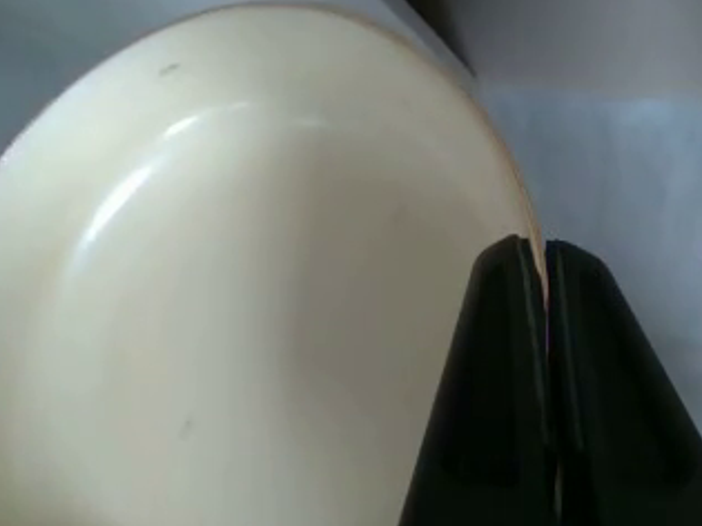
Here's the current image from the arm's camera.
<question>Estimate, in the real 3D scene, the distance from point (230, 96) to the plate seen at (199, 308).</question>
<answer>approximately 2.0 in</answer>
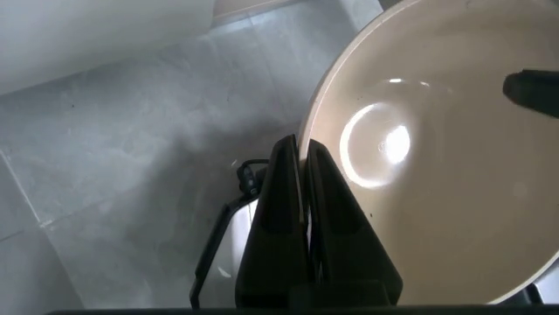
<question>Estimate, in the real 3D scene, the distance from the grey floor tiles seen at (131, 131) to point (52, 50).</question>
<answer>approximately 9.0 in</answer>
